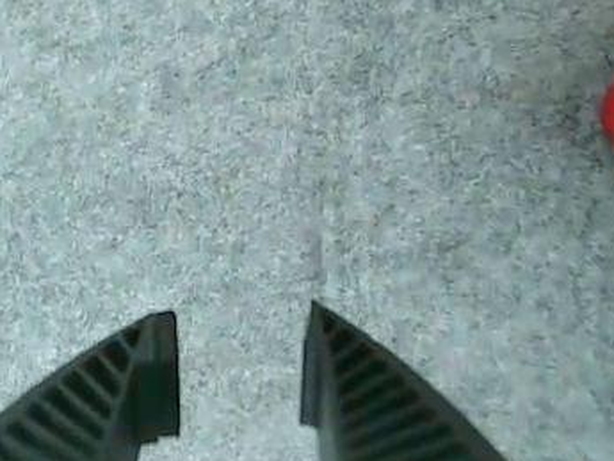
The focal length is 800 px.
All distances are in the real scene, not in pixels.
### How far is point (x=205, y=52) to point (x=50, y=200)? Reply in plain English.
The distance of point (x=205, y=52) from point (x=50, y=200) is about 86 mm.

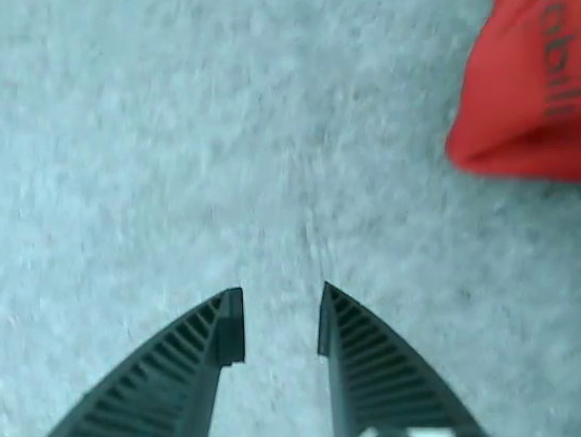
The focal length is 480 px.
### How far is point (x=263, y=159) to point (x=410, y=105)? Reply in plain English.
The distance of point (x=263, y=159) from point (x=410, y=105) is about 98 mm.

